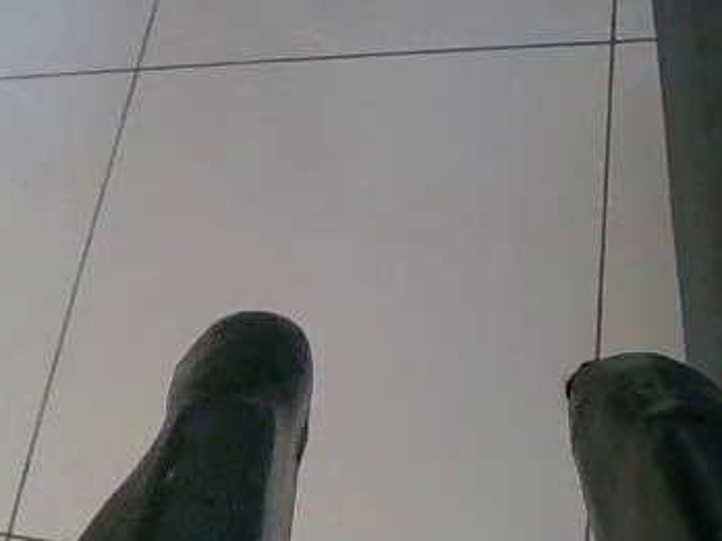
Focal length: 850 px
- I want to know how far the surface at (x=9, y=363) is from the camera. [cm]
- 91.8 centimetres
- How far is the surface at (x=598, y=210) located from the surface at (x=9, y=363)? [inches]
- 25.3 inches
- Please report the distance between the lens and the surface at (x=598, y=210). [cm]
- 82.3 centimetres
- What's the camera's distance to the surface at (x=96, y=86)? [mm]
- 1046 millimetres
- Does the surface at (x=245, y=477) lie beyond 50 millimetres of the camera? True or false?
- True
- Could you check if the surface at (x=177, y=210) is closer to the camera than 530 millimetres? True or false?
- False
